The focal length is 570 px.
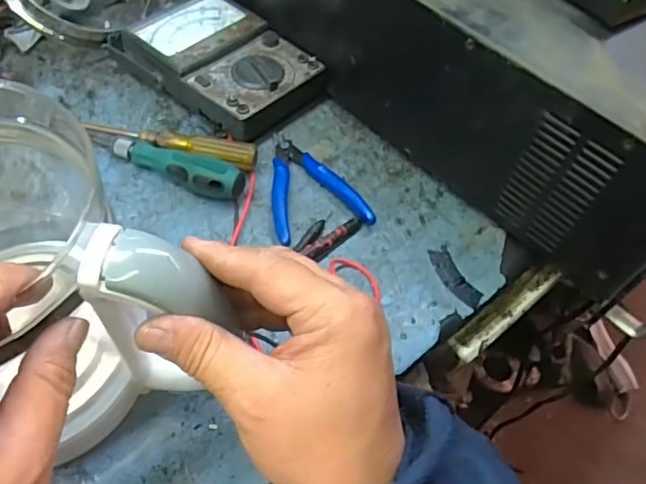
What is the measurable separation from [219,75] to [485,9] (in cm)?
22.6

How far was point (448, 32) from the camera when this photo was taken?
408mm

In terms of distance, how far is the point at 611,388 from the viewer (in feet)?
4.157

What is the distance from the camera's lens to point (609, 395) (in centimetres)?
126.3

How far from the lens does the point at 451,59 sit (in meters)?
0.418

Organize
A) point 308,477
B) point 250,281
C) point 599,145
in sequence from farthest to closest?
point 599,145 > point 250,281 > point 308,477

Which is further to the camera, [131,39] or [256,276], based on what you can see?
[131,39]

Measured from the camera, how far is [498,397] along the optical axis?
121.7 cm

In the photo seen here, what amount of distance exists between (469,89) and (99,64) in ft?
1.199

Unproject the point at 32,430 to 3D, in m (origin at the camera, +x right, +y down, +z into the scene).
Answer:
(-0.105, 0.068, 0.198)

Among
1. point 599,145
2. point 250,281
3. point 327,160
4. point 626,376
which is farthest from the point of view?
point 626,376

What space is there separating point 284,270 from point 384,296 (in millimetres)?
195

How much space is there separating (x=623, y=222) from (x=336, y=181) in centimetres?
21.1

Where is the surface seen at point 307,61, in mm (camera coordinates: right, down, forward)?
(-15, -166, 524)

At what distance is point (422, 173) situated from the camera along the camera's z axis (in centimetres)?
51.3

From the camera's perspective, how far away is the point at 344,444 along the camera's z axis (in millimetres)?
231

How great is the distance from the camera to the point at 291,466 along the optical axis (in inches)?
9.08

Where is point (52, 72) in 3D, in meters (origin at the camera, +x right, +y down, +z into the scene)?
(-0.269, -0.169, 0.547)

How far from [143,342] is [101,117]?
349 millimetres

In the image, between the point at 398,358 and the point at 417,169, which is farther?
the point at 417,169

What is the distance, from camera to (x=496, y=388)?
3.977ft

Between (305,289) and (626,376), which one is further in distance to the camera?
(626,376)

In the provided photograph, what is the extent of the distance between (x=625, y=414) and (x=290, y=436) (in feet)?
4.143
